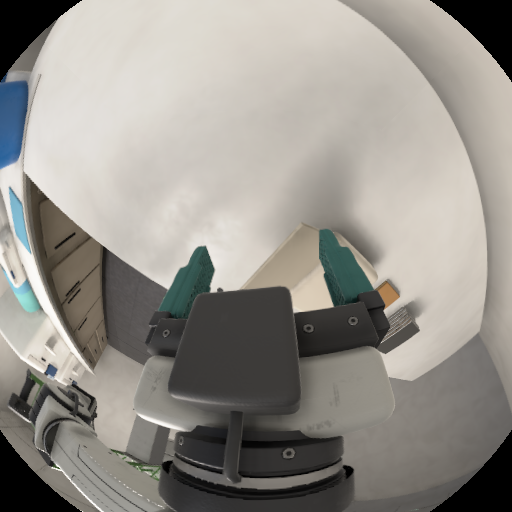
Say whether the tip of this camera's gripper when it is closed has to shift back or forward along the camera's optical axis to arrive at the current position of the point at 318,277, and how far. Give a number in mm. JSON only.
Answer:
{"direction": "forward", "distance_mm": 139}

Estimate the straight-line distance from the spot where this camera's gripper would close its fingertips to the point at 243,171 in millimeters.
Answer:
163

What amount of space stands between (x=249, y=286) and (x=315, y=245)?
92 mm

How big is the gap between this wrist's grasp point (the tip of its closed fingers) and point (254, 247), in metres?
0.176

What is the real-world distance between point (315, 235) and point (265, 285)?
0.295 feet

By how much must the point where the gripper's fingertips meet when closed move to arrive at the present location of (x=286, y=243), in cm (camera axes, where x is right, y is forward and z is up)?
(2.2, 1.6, 0.8)

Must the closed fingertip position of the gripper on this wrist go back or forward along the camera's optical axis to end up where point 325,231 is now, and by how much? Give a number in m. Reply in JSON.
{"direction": "back", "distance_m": 0.020}

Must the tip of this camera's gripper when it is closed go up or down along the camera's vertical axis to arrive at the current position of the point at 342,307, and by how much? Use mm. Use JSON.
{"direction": "down", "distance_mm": 25}

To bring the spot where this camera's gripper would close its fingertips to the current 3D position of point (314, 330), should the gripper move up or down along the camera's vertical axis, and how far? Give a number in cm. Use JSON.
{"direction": "down", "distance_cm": 3.2}

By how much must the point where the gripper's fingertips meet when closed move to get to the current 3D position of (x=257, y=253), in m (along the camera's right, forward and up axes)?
(-0.004, 0.182, 0.000)

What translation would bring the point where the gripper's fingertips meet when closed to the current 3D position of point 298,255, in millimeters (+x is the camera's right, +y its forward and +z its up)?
(43, 54, -4)

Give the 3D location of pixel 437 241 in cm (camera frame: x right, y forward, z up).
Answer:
(42.1, 28.5, 3.4)

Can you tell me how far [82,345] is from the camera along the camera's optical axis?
1.450 metres

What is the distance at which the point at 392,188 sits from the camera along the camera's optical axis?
0.247 m

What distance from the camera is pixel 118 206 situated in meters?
0.301

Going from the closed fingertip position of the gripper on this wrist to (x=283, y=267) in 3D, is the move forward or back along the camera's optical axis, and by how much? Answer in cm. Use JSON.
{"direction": "forward", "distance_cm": 6.0}

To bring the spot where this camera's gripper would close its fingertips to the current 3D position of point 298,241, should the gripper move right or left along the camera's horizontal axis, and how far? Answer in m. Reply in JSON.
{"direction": "right", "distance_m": 0.036}

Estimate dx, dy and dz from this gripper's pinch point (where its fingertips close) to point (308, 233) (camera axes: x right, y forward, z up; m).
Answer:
(0.046, 0.023, 0.018)

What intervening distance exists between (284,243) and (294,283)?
140 mm

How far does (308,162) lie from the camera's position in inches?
9.69
